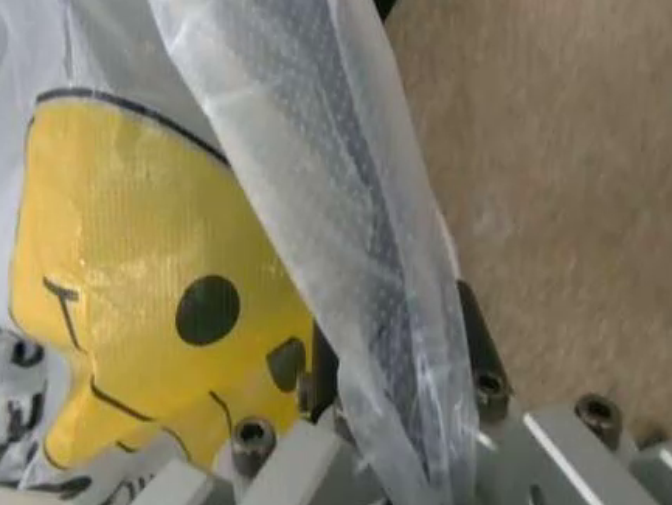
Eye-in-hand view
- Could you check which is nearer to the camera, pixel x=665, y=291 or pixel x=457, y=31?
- Pixel x=665, y=291.
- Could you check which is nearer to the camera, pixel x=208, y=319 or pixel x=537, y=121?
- Pixel x=208, y=319.
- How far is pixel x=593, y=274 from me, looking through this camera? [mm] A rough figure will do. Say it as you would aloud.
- Three hundred ninety-eight millimetres.
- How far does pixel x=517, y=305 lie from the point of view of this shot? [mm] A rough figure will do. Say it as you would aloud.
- Four hundred twenty-nine millimetres.
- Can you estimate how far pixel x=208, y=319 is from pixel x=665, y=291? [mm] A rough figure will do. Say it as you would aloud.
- Three hundred fifty-eight millimetres.
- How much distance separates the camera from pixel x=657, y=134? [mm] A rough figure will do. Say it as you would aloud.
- Three hundred eighty-five millimetres.
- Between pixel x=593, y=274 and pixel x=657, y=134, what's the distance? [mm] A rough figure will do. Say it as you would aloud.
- Ninety-one millimetres.
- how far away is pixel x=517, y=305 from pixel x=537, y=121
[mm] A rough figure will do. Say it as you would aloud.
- One hundred twenty-one millimetres.
